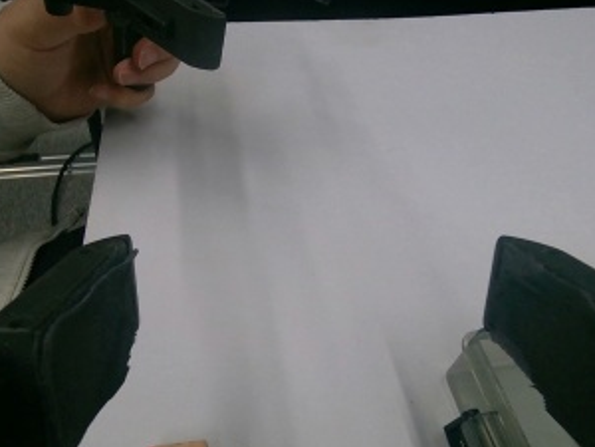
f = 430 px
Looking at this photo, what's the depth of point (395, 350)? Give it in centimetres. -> 21.0 cm, roughly.
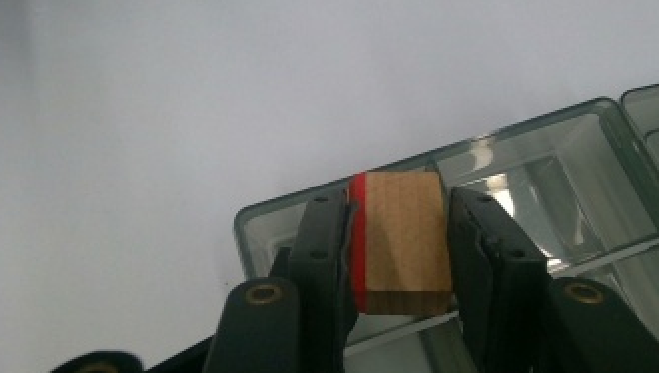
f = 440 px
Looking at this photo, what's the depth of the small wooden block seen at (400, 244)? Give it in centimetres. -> 8.7 cm, roughly.
